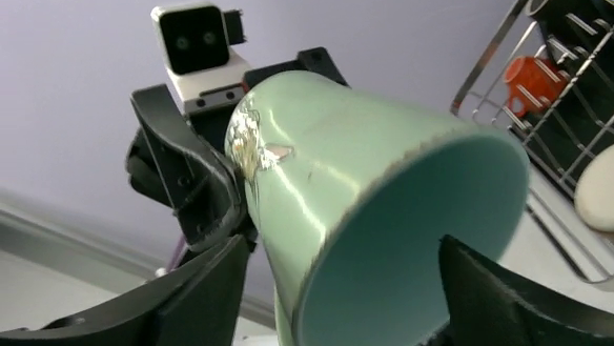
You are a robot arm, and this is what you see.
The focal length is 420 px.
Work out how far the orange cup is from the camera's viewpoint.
19.6 in
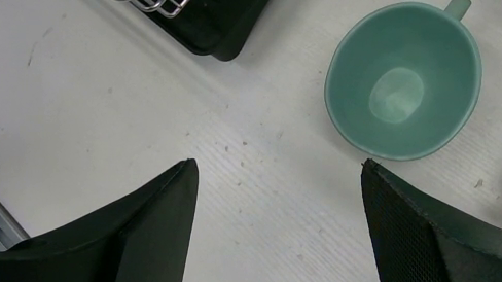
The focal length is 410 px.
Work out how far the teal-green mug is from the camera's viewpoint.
11.3 in
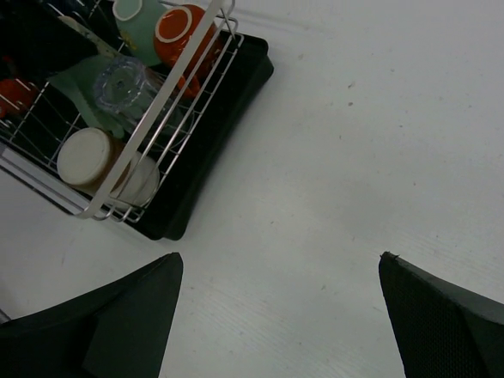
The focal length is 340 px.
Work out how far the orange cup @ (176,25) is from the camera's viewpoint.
15.3 in
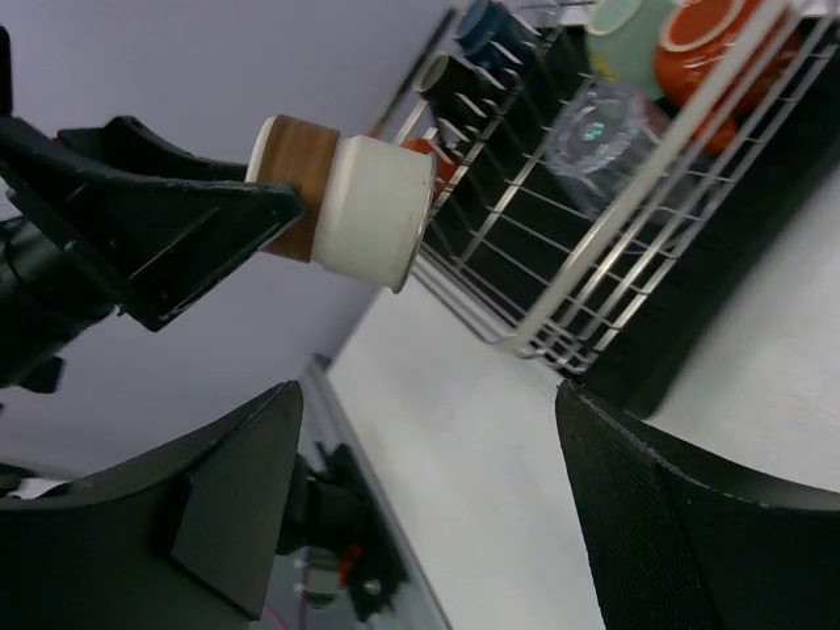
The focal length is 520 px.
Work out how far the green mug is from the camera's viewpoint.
14.7 in
